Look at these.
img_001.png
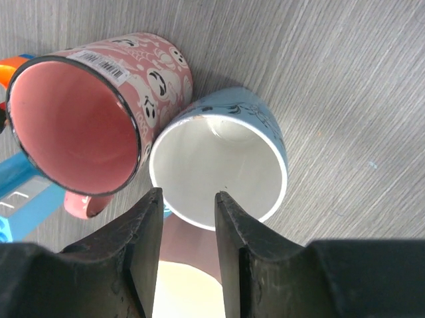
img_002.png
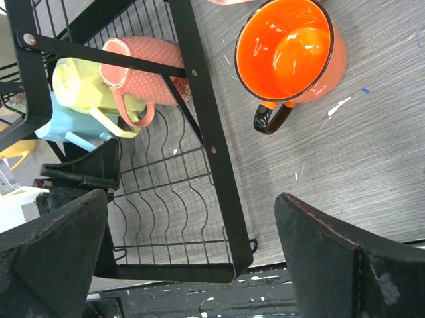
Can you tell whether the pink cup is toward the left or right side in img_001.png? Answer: Left.
